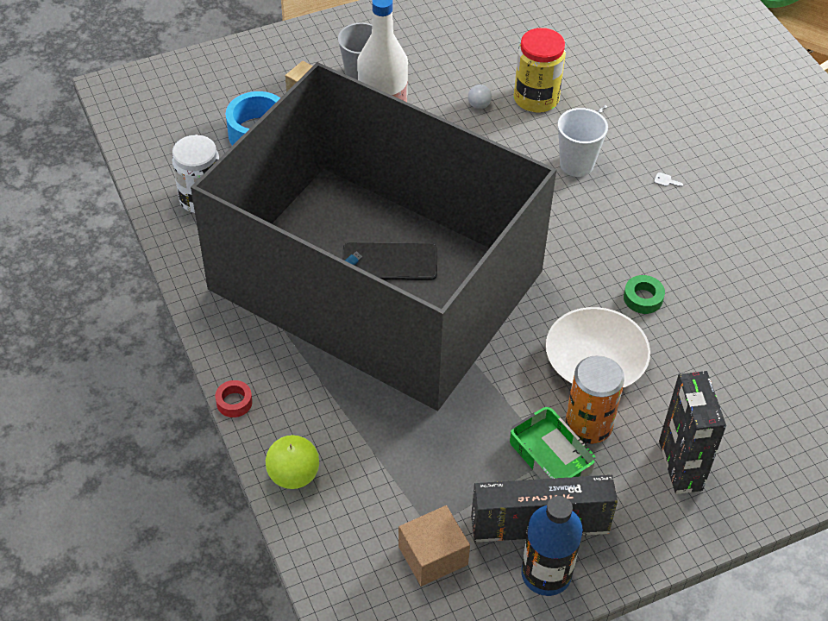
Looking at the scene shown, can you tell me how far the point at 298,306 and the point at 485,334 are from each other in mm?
265

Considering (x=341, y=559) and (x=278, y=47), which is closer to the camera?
(x=341, y=559)

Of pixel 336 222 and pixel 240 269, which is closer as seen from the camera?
pixel 240 269

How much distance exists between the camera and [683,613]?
253.2cm

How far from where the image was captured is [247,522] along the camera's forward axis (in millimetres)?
2637

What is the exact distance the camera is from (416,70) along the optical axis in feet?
7.54

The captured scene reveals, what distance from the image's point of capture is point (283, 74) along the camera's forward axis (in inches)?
90.05

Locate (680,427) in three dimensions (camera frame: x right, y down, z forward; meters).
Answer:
(0.343, 0.150, 1.735)

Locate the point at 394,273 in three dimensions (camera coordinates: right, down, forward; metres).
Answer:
(-0.029, -0.055, 2.006)

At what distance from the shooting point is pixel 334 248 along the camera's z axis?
6.711 feet

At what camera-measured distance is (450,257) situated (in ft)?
6.69

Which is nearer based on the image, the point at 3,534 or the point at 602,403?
the point at 602,403

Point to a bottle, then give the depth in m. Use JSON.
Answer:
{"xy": [551, 548], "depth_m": 1.608}

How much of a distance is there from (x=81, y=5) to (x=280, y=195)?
1785 millimetres

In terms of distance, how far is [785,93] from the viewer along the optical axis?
7.473 feet

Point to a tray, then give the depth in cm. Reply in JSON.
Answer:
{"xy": [551, 446], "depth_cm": 183.4}

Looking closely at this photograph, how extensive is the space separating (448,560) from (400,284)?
47.9cm

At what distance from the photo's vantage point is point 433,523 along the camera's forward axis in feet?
5.58

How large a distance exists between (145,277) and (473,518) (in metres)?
1.48
